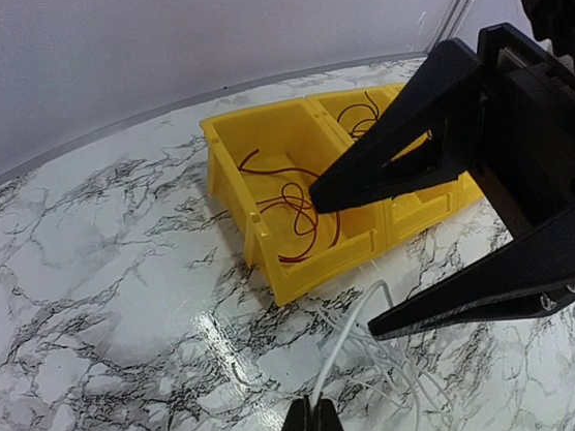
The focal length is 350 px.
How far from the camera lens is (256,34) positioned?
45.3 centimetres

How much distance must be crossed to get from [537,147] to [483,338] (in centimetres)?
30.4

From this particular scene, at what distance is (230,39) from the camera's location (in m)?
0.434

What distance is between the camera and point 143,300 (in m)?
0.288

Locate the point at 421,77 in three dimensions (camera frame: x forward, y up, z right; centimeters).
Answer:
(11.2, 5.0, 4.7)

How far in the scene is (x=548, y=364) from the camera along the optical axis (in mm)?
309

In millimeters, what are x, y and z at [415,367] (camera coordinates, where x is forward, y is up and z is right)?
(293, -143, 120)

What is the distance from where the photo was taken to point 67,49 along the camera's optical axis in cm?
30.4

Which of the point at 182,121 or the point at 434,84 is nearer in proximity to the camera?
the point at 434,84

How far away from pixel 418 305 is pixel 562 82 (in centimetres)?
8.9

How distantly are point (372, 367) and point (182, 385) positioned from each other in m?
0.167

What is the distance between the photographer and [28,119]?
329mm

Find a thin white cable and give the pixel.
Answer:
(345, 333)

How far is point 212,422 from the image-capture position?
0.240m

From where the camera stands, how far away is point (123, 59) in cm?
36.0

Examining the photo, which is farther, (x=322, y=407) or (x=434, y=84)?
(x=434, y=84)

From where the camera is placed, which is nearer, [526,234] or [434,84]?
[526,234]

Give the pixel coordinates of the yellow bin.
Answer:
[237,164]

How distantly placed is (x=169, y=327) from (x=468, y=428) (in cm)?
29.8
